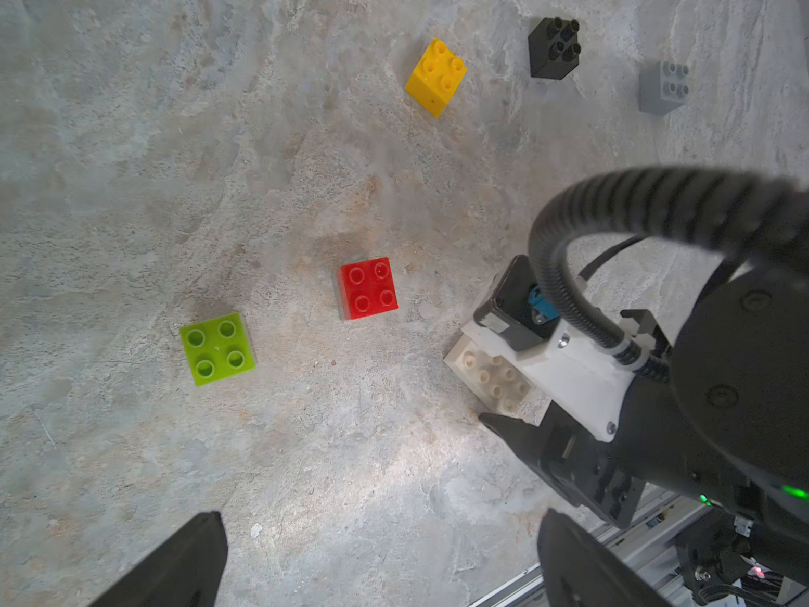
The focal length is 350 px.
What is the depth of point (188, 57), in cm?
21.2
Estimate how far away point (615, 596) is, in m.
0.06
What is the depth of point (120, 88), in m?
0.20
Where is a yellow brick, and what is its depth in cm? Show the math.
Position in the image: (440, 70)
Opposite edges: (416, 65), (456, 89)
Span in the image = sqrt((456 - 416)^2 + (89 - 65)^2) = 47 px
Physical span: about 3.1 cm
Depth = focal length * physical span / span in the image = 350 * 3.1 / 47 = 23.1 cm
